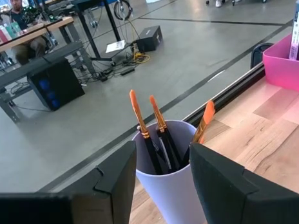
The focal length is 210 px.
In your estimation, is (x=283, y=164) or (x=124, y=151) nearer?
(x=124, y=151)

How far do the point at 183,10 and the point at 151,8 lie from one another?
3.703 feet

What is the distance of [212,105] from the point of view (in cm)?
17.4

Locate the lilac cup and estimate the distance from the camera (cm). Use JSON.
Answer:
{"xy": [163, 164], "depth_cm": 24.7}

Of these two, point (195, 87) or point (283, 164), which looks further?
point (195, 87)

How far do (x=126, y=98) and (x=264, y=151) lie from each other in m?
1.978

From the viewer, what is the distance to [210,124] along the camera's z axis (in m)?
0.403

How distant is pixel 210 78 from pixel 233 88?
1727 millimetres

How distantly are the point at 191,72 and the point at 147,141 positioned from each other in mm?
2163

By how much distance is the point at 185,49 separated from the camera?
2.840 m

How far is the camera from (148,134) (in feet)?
0.761

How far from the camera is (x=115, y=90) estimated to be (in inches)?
96.90

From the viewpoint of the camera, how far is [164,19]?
13.886ft

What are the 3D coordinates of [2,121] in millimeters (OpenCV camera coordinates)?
(-1914, 121, 2641)

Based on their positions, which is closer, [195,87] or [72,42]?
[195,87]

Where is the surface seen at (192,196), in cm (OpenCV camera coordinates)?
(4.4, 8.8, 21.5)

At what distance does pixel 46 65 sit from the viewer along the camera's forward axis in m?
2.269

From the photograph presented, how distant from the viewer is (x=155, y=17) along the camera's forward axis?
14.872ft
